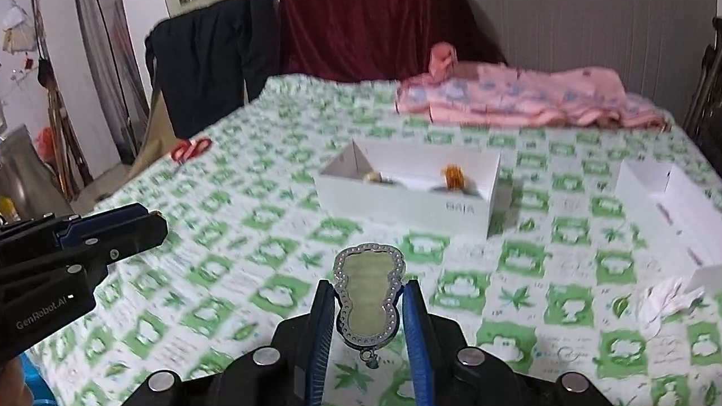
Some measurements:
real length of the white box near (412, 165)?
0.198 m

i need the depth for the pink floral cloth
0.607 m

